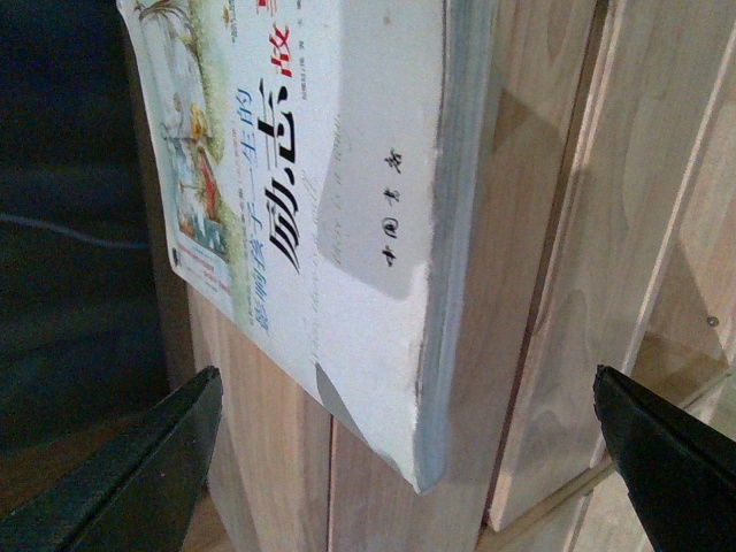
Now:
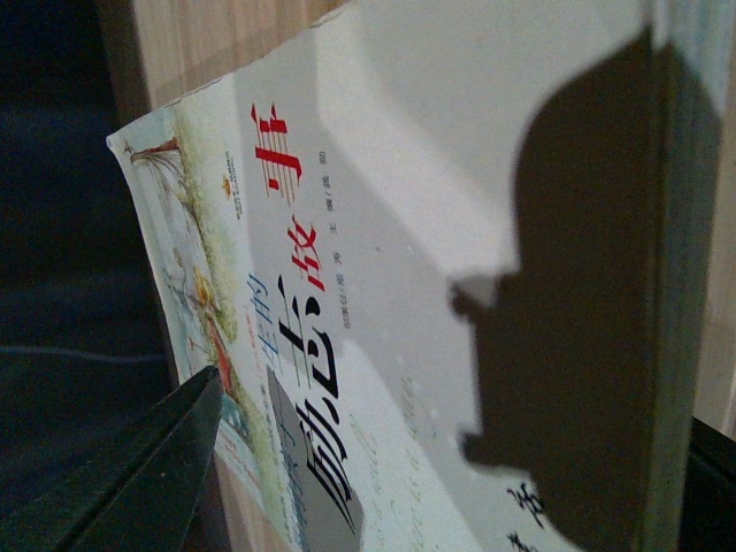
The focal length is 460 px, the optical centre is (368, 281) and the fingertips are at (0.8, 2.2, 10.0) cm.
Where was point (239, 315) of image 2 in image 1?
[227, 132]
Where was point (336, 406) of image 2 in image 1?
[293, 170]
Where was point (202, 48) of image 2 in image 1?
out of view
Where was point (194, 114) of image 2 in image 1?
out of view
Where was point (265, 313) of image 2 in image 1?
[247, 118]
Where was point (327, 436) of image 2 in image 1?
[285, 201]
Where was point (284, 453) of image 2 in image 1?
[253, 241]
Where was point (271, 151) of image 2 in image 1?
out of view
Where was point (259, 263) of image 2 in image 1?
[246, 76]
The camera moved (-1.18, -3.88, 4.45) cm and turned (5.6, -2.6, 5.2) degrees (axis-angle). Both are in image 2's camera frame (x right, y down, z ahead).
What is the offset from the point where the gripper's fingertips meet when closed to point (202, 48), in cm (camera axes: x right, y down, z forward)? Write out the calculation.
In image 1: out of view, so can't triangulate
Estimated depth ≈ 17.3 cm
Right of the camera = (x - centre x) × depth / focal length = (202 - 368) × 17.3 / 460 = -6.2 cm
Down from the camera = (y - centre y) × depth / focal length = (48 - 281) × 17.3 / 460 = -8.8 cm
Offset = (right, down, depth) - fingertips = (-6.2, -8.8, 17.3) - (0.8, 2.2, 10.0) = (-7.0, -11.0, 7.3) cm
Between the fingers? no
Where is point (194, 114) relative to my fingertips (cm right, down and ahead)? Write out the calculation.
In image 1: out of view, so can't triangulate
Estimated depth ≈ 12.1 cm
Right of the camera = (x - centre x) × depth / focal length = (194 - 368) × 12.1 / 460 = -4.6 cm
Down from the camera = (y - centre y) × depth / focal length = (114 - 281) × 12.1 / 460 = -4.4 cm
Offset = (right, down, depth) - fingertips = (-4.6, -4.4, 12.1) - (0.8, 2.2, 10.0) = (-5.4, -6.6, 2.1) cm
Between the fingers? no
